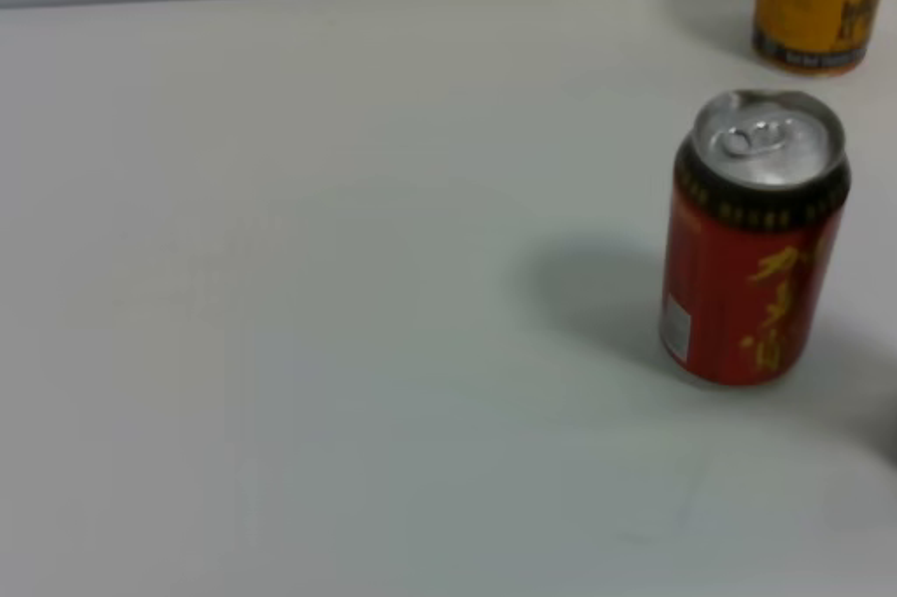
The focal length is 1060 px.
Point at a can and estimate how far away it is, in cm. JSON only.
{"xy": [759, 240], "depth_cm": 38.6}
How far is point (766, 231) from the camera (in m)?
0.383
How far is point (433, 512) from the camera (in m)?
0.419
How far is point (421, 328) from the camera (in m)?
0.483
